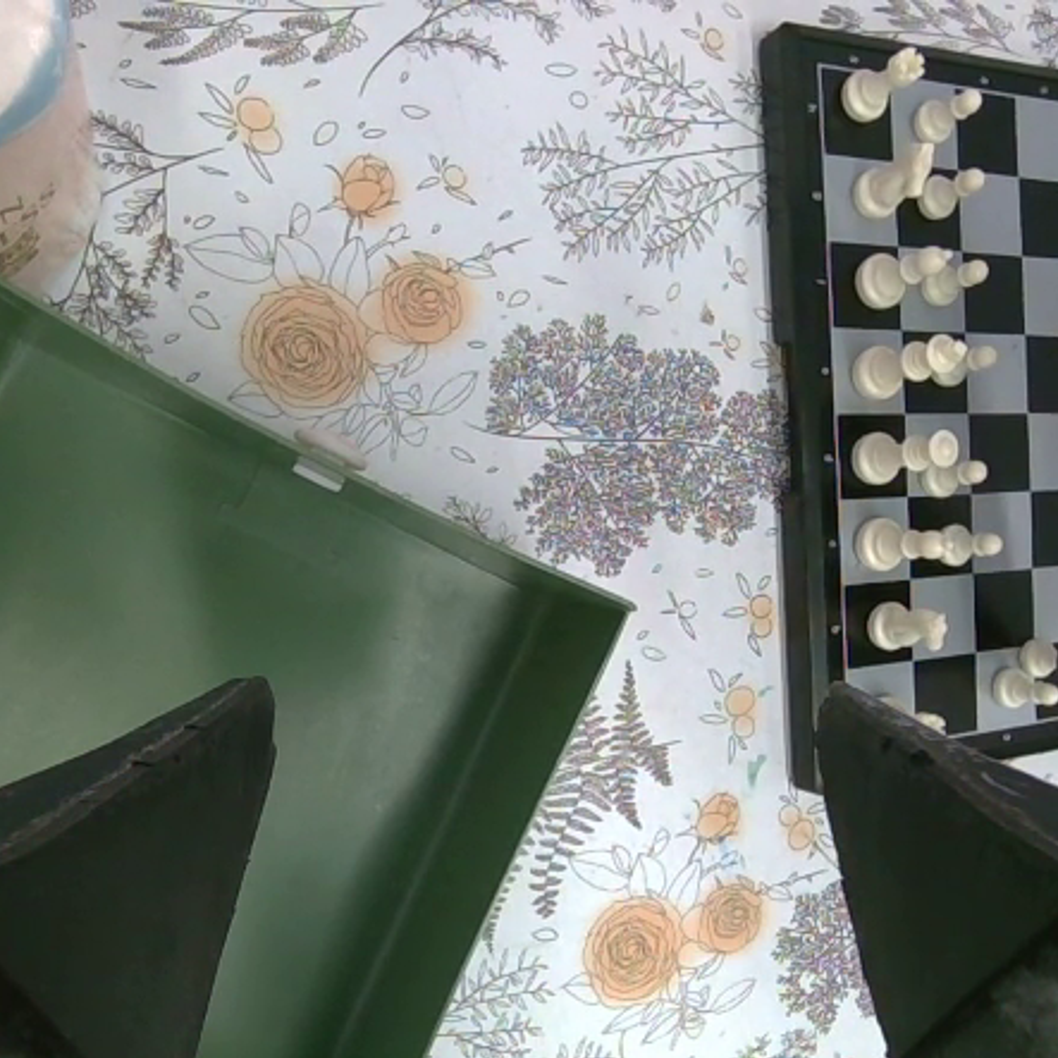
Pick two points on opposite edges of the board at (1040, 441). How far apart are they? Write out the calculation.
True span ~ 27.8 cm
Edges: (1025, 67), (1053, 747)
Span in the image = sqrt((1053 - 1025)**2 + (747 - 67)**2) = 681 px
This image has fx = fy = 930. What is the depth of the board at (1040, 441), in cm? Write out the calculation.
Depth = focal length * true span / span in the image = 930 * 27.8 / 681 = 38.0 cm
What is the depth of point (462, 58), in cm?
30.5
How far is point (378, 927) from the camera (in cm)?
30.4
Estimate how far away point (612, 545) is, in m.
0.330
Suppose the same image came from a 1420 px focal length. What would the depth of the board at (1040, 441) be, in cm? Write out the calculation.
Depth = focal length * true span / span in the image = 1420 * 27.8 / 681 = 58.0 cm
